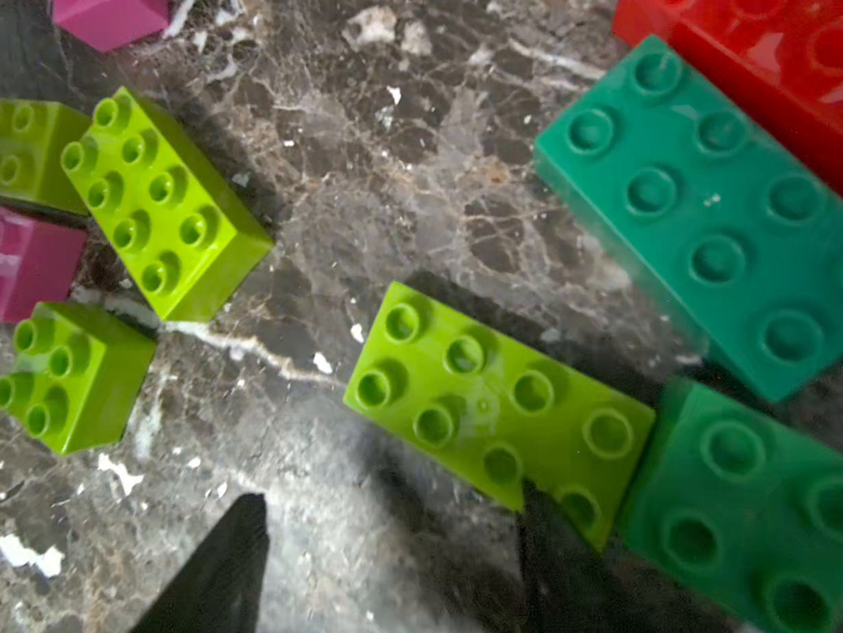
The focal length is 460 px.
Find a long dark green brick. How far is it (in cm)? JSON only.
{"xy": [732, 224], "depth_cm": 8.8}
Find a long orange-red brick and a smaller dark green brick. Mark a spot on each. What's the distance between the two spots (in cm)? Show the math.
Long orange-red brick: pixel (831, 18), depth ≈ 8.6 cm
Smaller dark green brick: pixel (759, 508), depth ≈ 7.9 cm
Gap in the image plane ≈ 8.4 cm
Depth gap = 8.6 - 7.9 = 0.7 cm
Total distance = √(gap in the image plane² + depth gap²) = √(8.4² + 0.7²) = 8.4 cm
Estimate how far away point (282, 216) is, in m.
0.139
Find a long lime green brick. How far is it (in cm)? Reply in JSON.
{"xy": [492, 401], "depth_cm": 10.1}
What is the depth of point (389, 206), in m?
0.129
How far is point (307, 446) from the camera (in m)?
0.127
